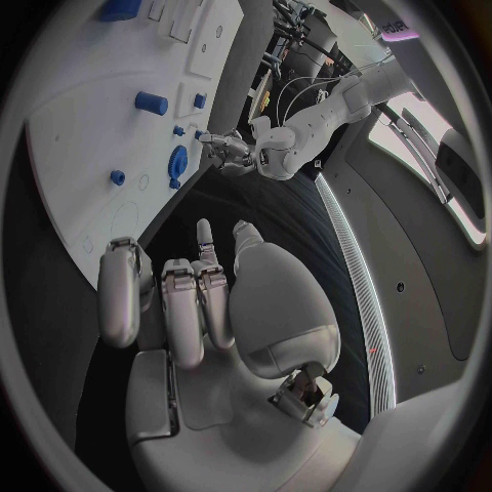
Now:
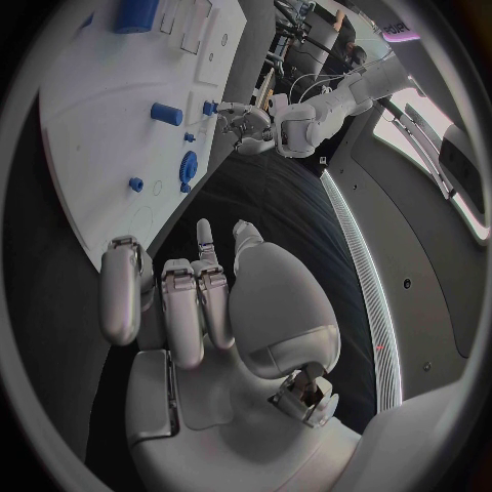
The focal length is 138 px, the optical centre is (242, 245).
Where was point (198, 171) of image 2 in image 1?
[188, 167]
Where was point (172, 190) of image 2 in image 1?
[160, 185]
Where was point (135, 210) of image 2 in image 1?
[119, 205]
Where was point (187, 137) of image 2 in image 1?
[176, 131]
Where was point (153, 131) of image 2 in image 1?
[137, 121]
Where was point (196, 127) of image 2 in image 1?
[186, 120]
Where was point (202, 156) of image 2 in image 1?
[193, 152]
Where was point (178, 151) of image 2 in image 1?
[167, 144]
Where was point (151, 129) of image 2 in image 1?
[135, 119]
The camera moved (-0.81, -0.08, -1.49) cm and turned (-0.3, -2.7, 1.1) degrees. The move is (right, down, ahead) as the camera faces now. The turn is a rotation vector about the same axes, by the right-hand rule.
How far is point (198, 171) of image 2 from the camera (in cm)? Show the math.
Same point in image 1: (188, 167)
Lens distortion: too large to triangulate
Depth by eye ≈ 37.5 cm
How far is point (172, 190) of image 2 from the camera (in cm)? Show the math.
Same point in image 1: (160, 185)
Lens distortion: too large to triangulate
Depth by eye ≈ 27.1 cm
